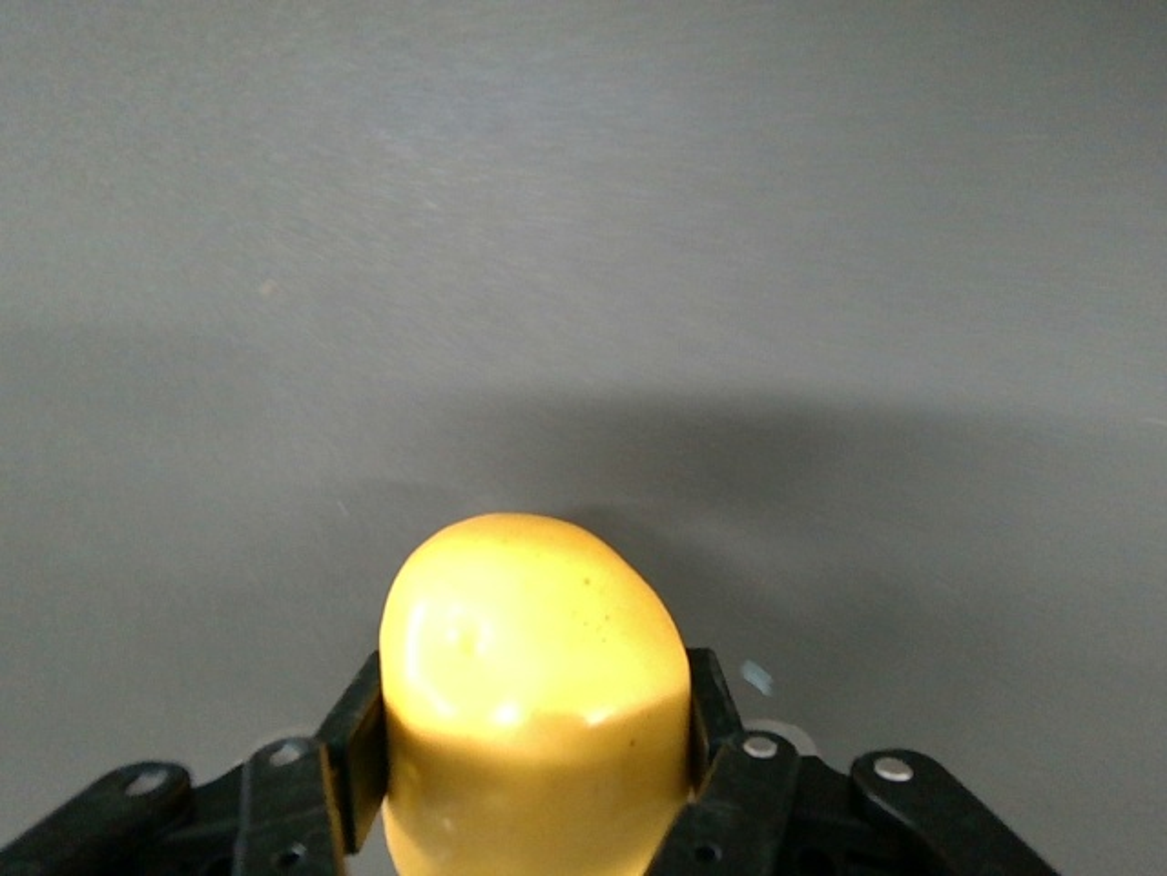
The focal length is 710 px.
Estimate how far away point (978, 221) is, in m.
0.172
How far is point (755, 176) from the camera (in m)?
0.173
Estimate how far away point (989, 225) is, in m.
0.172
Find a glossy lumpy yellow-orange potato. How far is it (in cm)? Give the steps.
Pixel: (537, 667)
Endpoints: (383, 694), (688, 694)
Size in the image = 688 − 383 = 305 px
Real size ≈ 5.5 cm
Distance from the camera = focal length × real size ÷ size in the image = 710 × 5.5 ÷ 305 = 12.8 cm
